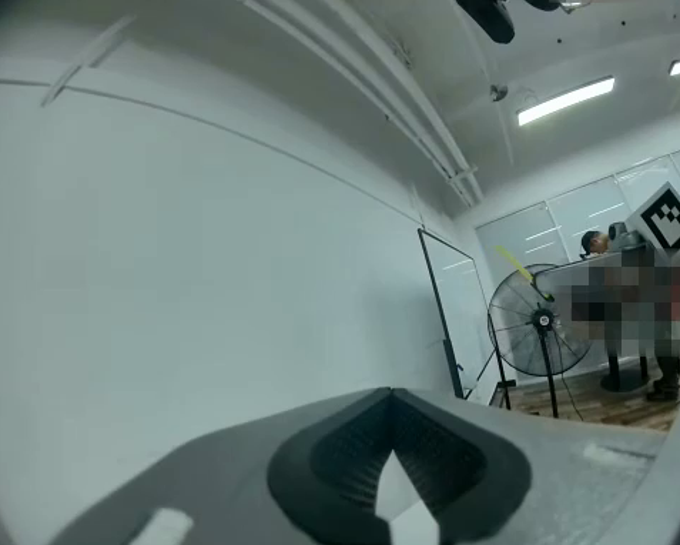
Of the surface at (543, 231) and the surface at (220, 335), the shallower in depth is the surface at (220, 335).
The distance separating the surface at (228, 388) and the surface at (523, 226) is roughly 11 feet.
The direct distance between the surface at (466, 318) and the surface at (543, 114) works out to 7 feet.
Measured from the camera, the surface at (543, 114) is 4 feet away.
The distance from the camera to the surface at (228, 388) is 2 feet.
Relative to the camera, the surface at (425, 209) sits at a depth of 7 feet.
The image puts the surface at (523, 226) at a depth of 7 feet.
